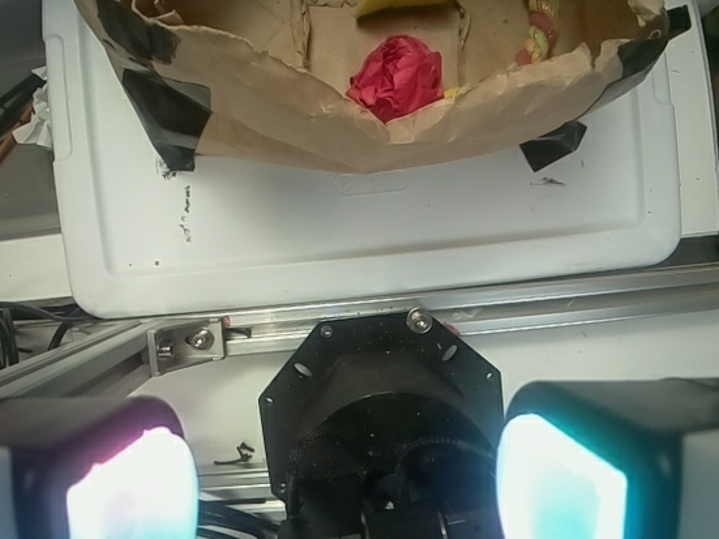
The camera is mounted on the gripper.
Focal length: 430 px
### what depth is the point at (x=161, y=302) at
about 26 centimetres

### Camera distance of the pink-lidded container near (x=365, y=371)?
not in frame

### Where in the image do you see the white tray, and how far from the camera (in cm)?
(x=364, y=234), 27 centimetres

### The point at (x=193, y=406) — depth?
about 26 centimetres

